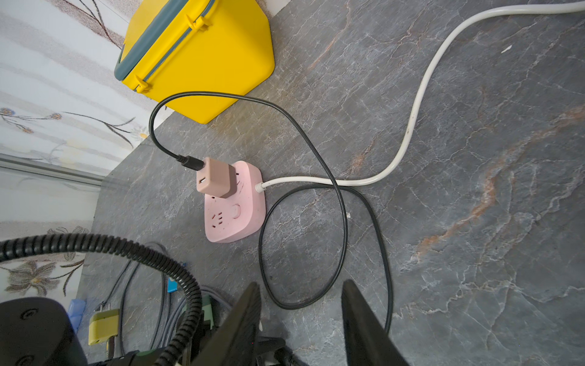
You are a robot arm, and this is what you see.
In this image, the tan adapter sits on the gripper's left.
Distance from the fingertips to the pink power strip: 193 millimetres.
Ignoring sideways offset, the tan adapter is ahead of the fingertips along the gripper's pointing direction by 171 millimetres.
